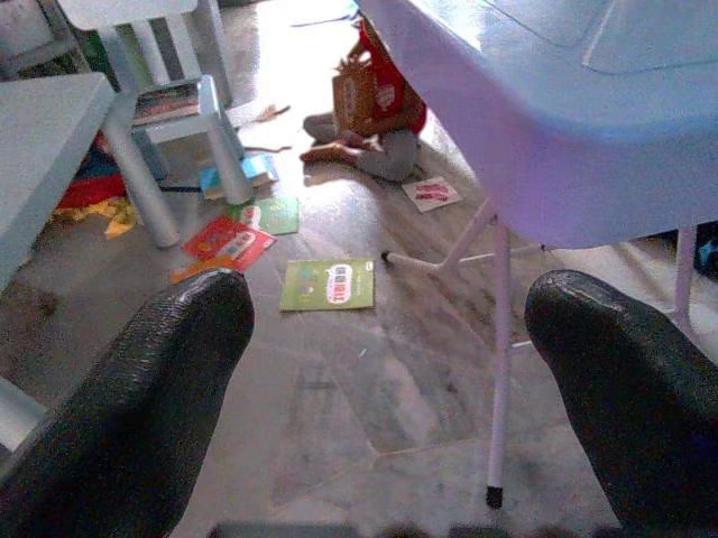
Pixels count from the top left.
### Okay, how far behind the spot at (x=79, y=79) does the spot at (x=6, y=64) sit? A rough figure will do.
roughly 33 cm

### Okay, how far behind the spot at (x=561, y=141) does the spot at (x=275, y=120) sit? A rough figure will do.
roughly 135 cm

### Okay, how far behind the spot at (x=562, y=230) does the spot at (x=390, y=515) sit? A rough figure will do.
roughly 56 cm

### What's the straight distance from the spot at (x=79, y=79) over to the spot at (x=275, y=120)? A rough figure will do.
roughly 65 cm

### Based on this photo, what's the distance between the spot at (x=390, y=515) and the spot at (x=6, y=64)? A rough figure will do.
roughly 150 cm

### Is the spot at (x=276, y=224) more than 200 cm from where the picture was taken? Yes or no?
no

